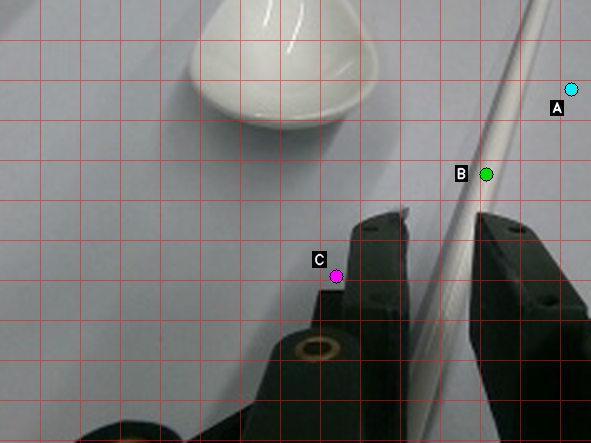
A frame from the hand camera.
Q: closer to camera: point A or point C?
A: Point C.
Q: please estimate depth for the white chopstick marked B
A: 0.136 meters.
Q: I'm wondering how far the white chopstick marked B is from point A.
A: 0.040 meters.
